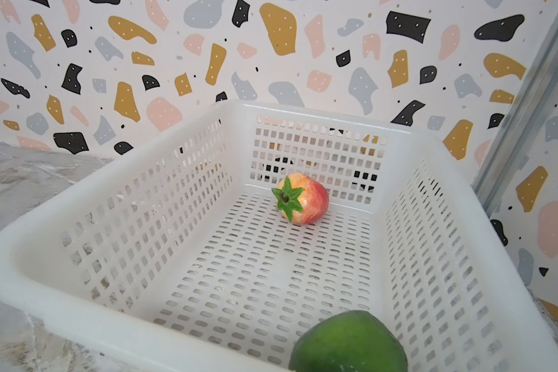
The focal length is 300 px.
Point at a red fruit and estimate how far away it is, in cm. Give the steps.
Pixel: (302, 195)
Edges: (283, 180), (319, 218)
Span in pixels = sqrt((319 - 283)**2 + (218 - 180)**2) = 52 px
Actual span ~ 5.7 cm
Distance from the camera = focal length * actual span / span in pixels = 300 * 5.7 / 52 = 32.9 cm
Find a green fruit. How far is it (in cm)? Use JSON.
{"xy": [347, 353], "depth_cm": 17.9}
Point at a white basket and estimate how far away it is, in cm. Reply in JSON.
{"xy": [159, 264], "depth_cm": 26.6}
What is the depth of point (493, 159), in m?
0.437
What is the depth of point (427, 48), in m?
0.390
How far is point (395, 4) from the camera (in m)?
0.371
